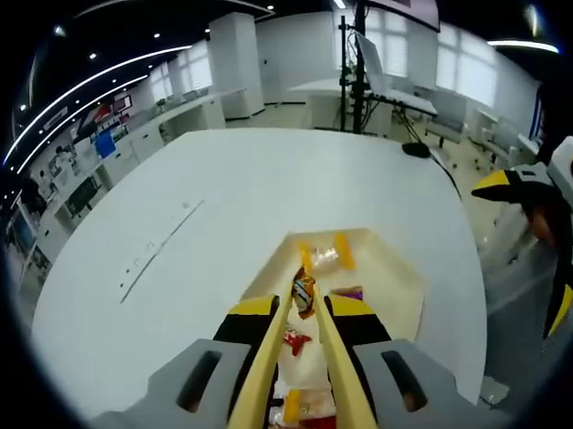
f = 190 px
[request] From the camera, how far is the spot at 275,53? A rough figure will do.
[reply] Approximately 327 cm.
[request] From the camera, how far is the spot at 391,65? A rough figure will do.
[reply] Approximately 267 cm.
[request] From the camera, how far is the spot at 452,241? A rough figure will do.
[reply] Approximately 25 cm.
[request] From the camera, how far is the spot at 312,275? A rough figure will do.
[reply] Approximately 24 cm.
[request] From the camera, how far is the spot at 175,133? A rough figure will do.
[reply] Approximately 275 cm.
